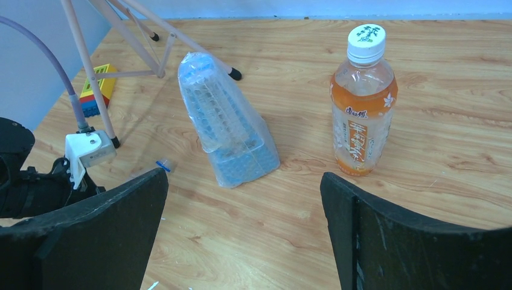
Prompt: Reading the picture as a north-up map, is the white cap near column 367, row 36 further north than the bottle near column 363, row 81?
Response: Yes.

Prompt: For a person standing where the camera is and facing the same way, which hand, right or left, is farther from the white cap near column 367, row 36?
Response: Left.

